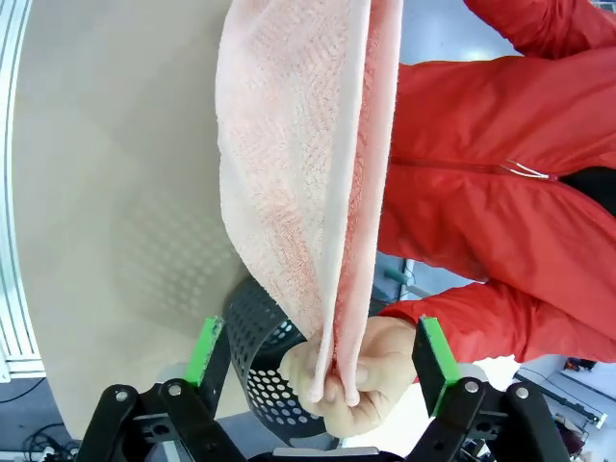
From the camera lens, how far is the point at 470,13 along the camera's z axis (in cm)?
194.9

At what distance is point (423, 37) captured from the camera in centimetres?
178.8

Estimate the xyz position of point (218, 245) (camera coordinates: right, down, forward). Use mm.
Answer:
(-151, 13, 564)

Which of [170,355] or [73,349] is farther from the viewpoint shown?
[170,355]

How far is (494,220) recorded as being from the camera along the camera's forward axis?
0.447 m

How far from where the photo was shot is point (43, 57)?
1.132 ft

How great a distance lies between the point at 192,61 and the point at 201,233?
27.5 cm

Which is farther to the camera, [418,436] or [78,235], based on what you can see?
[418,436]

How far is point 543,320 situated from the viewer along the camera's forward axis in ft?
1.423

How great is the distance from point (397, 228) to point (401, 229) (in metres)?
0.014

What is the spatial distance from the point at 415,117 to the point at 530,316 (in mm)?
371

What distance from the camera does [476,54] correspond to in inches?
81.28

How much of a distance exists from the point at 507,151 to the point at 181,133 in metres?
0.476

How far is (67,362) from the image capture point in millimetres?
463

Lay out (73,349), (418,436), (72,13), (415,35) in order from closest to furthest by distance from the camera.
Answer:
(72,13) < (73,349) < (418,436) < (415,35)

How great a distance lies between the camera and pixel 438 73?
540 millimetres

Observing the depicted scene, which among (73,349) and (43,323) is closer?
(43,323)

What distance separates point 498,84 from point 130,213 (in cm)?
58.3

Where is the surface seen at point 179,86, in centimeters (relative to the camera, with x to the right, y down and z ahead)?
(-19.6, -22.9, 46.7)

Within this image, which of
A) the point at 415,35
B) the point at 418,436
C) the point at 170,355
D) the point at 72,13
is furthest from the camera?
the point at 415,35

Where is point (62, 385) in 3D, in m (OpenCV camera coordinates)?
(-0.433, 0.259, 0.461)

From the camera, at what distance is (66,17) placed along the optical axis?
0.344 m

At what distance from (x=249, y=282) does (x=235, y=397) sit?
0.882 ft
